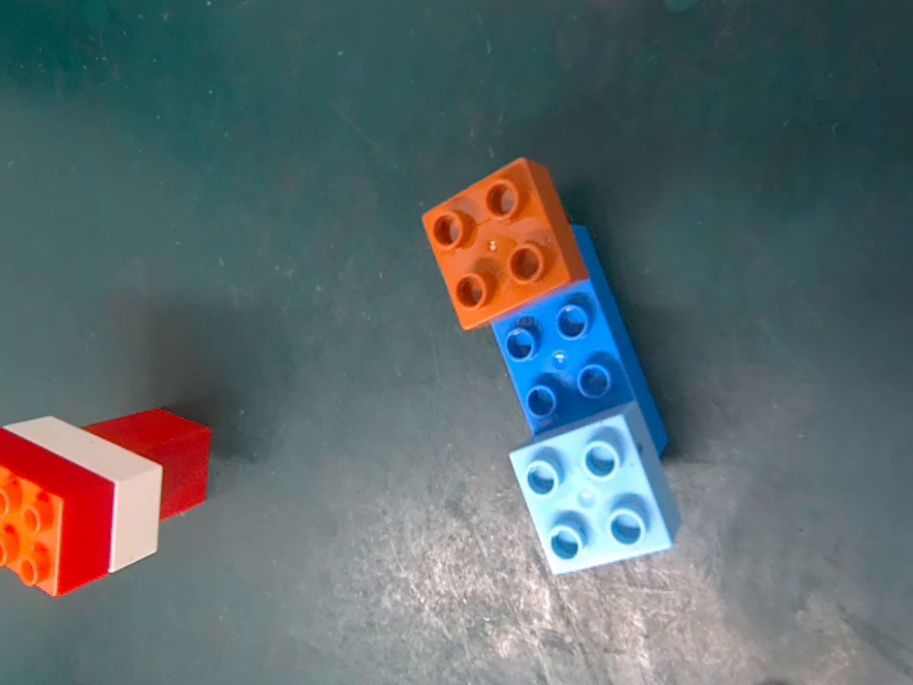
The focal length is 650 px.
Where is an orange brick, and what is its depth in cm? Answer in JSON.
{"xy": [501, 238], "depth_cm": 16.8}
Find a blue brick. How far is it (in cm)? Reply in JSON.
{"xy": [591, 477], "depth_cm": 15.9}
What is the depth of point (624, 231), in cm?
19.0
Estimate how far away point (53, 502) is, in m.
0.206
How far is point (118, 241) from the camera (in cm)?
29.0
